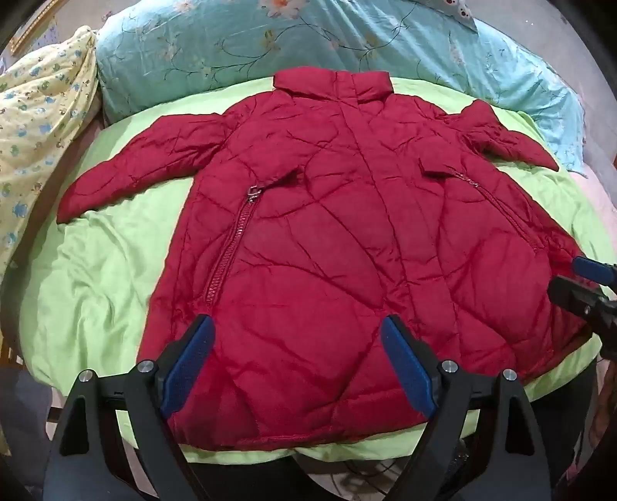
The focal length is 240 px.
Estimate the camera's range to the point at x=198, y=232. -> around 22.8 centimetres
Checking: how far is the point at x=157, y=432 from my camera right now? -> around 4.2 centimetres
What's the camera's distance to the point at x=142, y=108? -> around 44.9 centimetres
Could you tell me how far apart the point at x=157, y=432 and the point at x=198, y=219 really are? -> around 22.2 centimetres
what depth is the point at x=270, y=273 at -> around 20.4 centimetres
